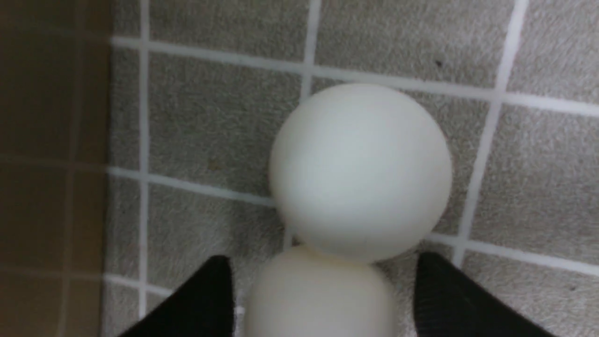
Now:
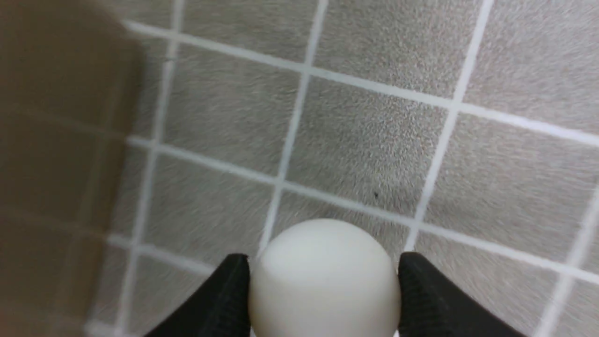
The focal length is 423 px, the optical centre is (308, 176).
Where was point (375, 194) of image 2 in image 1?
[438, 62]
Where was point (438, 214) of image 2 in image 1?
[528, 77]
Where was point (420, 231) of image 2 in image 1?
[504, 105]
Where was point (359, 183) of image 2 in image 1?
[414, 51]
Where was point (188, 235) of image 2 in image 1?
[204, 153]
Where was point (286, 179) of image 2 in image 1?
[316, 62]
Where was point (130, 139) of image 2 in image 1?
[115, 39]
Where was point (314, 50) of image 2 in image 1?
out of view
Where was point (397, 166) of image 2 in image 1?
[465, 18]
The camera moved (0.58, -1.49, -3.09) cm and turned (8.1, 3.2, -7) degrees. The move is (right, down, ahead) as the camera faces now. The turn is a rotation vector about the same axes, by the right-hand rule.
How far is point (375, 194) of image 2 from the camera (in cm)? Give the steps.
Same point in image 1: (438, 62)
Lens distortion: small
With the camera's turn undone = (438, 62) rotated by (-8.1, -3.2, 7) degrees = (419, 140)
Parallax in y = 140 − 194 = -54 px
Pixels from centre = 140 − 176 = -36 px
Depth = (focal length × move down − pixels from centre × move ahead) / parallax = (423 × (-1.49) − (-36) × (-3.09)) / (-54) = (-630.27 − 111.24) / (-54) = -741.51 / (-54) = 13.7 cm
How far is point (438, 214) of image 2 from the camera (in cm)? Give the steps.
Same point in image 1: (528, 77)
Lens distortion: small
With the camera's turn undone = (528, 77) rotated by (-8.1, -3.2, 7) degrees = (502, 165)
Parallax in x = 502 − 438 = 64 px
Pixels from centre = 502 − 308 = 194 px
Depth = (focal length × move right − pixels from centre × move ahead) / parallax = (423 × 0.58 − 194 × (-3.09)) / 64 = (245.34 − (-599.46)) / 64 = 844.8 / 64 = 13.2 cm
